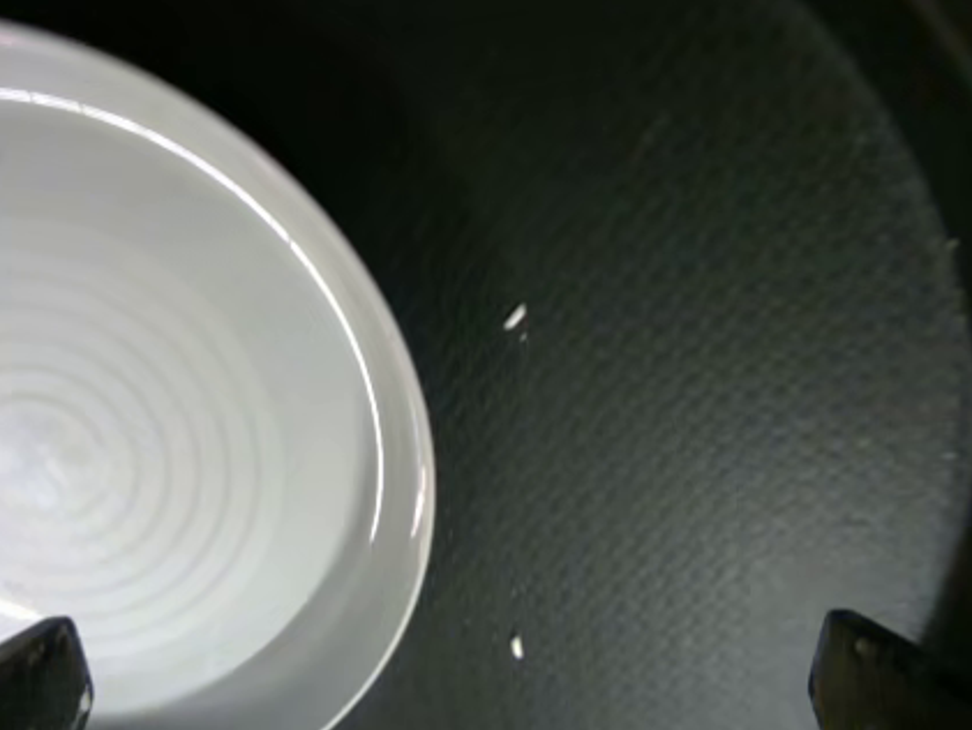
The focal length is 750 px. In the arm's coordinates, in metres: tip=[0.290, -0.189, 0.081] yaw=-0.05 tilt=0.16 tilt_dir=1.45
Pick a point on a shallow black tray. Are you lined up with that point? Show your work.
Shallow black tray: pixel (723, 165)
Spot straight below the gripper: (448, 425)
Gap right in the picture ~ 0.058 m
Gap up in the picture ~ 0.060 m
Picture right, in the arm's axes = (cos(yaw), sin(yaw)) = (cos(-0.05), sin(-0.05)) = (0.999, -0.050)
Picture up, in the arm's axes = (-sin(yaw), cos(yaw)) = (0.050, 0.999)
Move = gap right * picture right + gap up * picture up = 0.058 * (0.999, -0.050) + 0.060 * (0.050, 0.999) = (0.061, 0.057) m
Target = tip + move = (0.290, -0.189) + (0.061, 0.057) = (0.351, -0.132) m
Length of the move = sqrt(0.061**2 + 0.057**2) = 0.083 m
Lined up (within 0.02 m)? 0.083 >= 0.02, so no
